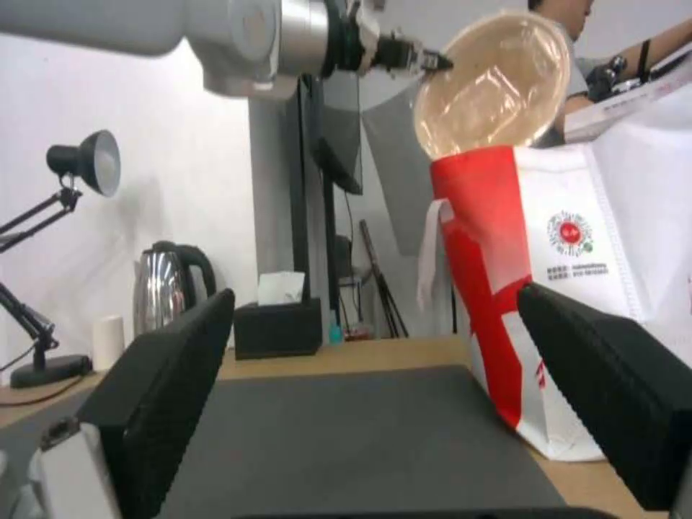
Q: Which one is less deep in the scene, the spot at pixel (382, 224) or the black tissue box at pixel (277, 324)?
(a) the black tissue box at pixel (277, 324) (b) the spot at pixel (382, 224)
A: a
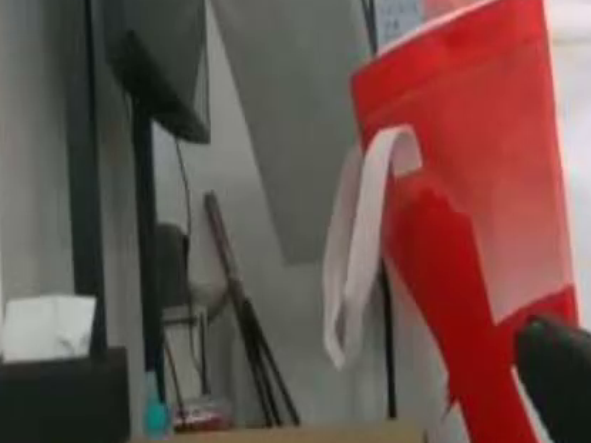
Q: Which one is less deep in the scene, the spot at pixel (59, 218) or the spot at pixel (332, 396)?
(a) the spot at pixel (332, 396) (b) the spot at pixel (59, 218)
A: b
